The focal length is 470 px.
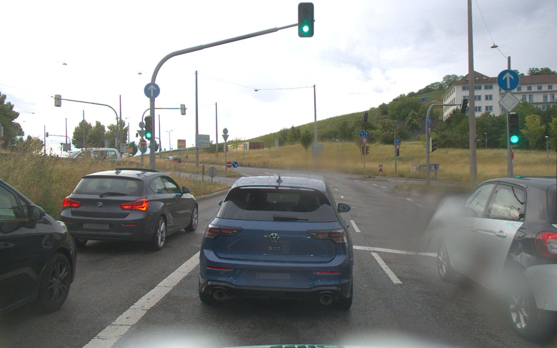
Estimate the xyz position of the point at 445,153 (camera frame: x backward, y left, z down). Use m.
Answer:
(-77.44, -26.84, -2.79)

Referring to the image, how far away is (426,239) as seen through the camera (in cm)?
1136

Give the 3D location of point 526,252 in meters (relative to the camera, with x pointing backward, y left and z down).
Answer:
(-4.65, -2.42, 0.77)

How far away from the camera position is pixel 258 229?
4.81 m

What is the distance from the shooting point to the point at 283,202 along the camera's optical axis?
4.95 metres

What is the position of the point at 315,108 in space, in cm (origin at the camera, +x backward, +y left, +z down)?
(-6796, -471, -875)

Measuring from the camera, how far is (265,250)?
4.79 metres

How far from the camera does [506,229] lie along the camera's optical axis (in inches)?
201

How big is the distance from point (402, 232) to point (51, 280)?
31.1 feet

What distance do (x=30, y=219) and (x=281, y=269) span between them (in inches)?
97.3

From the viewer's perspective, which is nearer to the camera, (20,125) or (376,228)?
(376,228)

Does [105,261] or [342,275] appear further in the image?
[105,261]

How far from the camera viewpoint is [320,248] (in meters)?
4.79

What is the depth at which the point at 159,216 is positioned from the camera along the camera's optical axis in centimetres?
854

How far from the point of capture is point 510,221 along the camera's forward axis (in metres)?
5.12

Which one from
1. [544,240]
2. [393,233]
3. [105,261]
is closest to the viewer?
[544,240]

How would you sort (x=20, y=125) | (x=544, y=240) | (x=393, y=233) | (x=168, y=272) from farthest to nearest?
(x=20, y=125) → (x=393, y=233) → (x=168, y=272) → (x=544, y=240)

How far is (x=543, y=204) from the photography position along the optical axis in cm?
456

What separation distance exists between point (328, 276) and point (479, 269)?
86.9 inches

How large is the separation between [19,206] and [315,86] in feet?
213

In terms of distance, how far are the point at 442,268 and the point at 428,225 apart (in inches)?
296

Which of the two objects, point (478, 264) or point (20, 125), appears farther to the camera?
point (20, 125)

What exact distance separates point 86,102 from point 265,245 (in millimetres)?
40252
